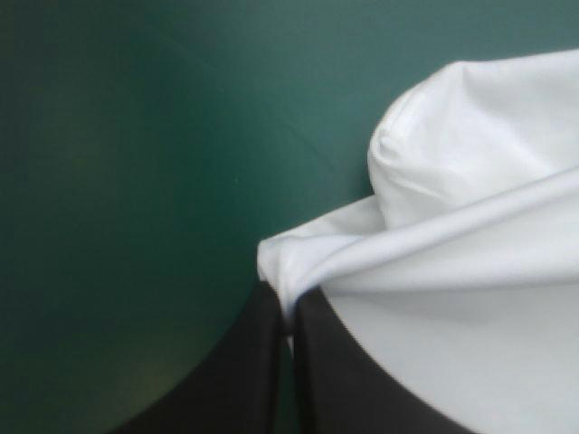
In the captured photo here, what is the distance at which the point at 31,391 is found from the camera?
211 mm

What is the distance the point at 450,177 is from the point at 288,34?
107mm

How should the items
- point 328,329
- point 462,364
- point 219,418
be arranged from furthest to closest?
1. point 462,364
2. point 328,329
3. point 219,418

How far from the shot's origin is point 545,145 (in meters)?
0.194

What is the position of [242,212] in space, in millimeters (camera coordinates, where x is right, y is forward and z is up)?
(-21, 213, -8)

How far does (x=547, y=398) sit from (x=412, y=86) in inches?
5.69

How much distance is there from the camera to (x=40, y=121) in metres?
0.235

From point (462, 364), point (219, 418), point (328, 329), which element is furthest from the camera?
point (462, 364)

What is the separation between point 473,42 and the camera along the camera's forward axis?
0.708 ft

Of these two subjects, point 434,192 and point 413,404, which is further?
point 434,192

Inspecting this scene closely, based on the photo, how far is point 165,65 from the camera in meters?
0.231

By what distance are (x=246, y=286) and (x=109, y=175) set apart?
0.089 metres

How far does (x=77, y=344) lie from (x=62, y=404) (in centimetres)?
2.7

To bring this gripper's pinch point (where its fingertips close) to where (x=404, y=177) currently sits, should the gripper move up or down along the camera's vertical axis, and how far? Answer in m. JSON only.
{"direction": "up", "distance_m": 0.039}

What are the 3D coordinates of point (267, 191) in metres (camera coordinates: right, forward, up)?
(-0.009, 0.214, 0.002)

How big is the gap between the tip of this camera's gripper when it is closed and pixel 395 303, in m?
0.080

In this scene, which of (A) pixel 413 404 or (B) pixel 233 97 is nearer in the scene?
(A) pixel 413 404

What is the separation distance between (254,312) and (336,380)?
29 mm

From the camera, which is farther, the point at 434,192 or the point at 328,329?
the point at 434,192

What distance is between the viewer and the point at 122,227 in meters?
0.219

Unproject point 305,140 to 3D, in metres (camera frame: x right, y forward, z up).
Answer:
(0.009, 0.216, 0.026)

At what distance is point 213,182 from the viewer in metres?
0.218

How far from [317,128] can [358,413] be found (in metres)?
0.167

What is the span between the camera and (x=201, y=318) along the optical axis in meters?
0.207

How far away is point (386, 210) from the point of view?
7.73 inches

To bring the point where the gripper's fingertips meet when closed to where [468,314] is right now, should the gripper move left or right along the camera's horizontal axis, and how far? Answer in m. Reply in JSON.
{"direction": "right", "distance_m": 0.074}

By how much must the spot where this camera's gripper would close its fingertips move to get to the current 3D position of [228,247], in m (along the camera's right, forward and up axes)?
(-0.029, 0.091, 0.007)
